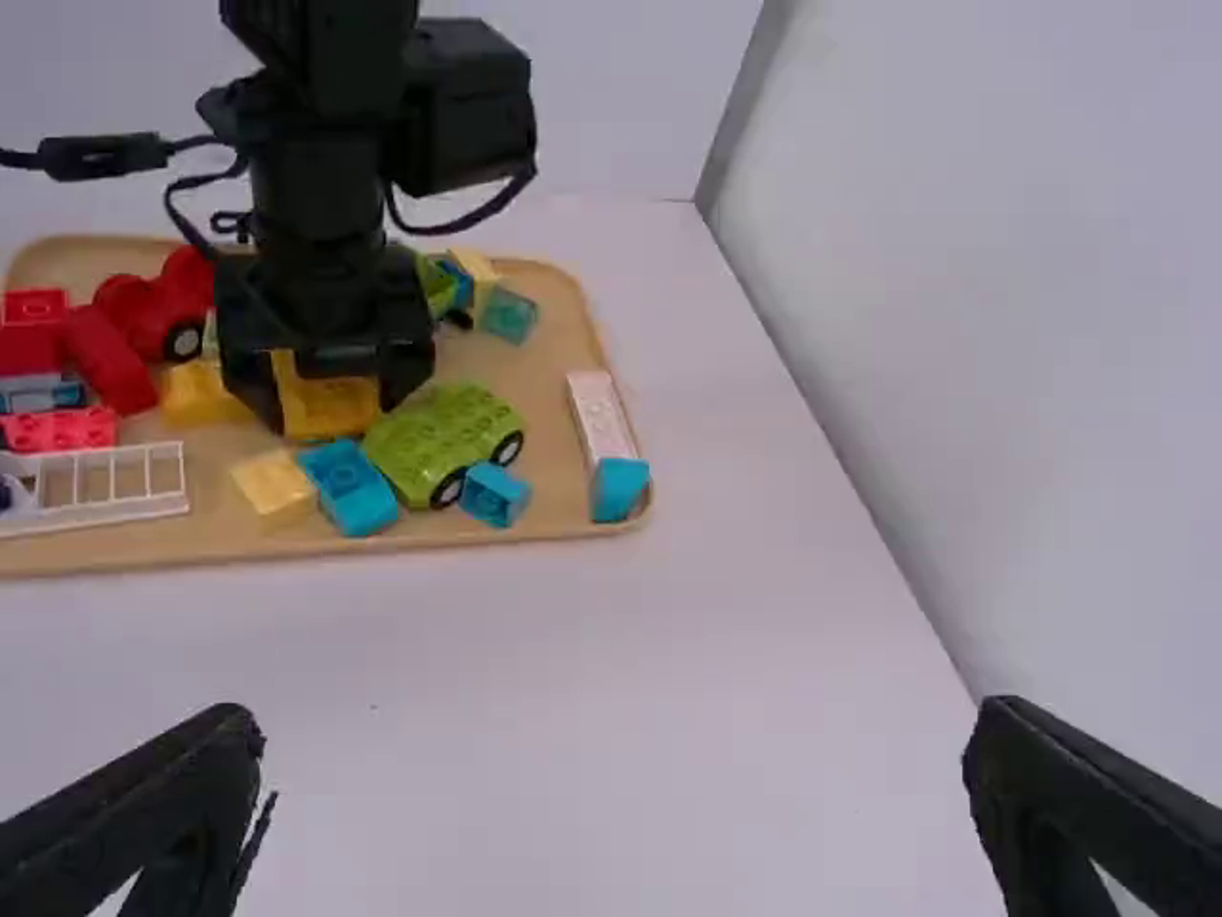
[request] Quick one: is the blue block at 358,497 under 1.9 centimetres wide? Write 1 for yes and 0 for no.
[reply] 0
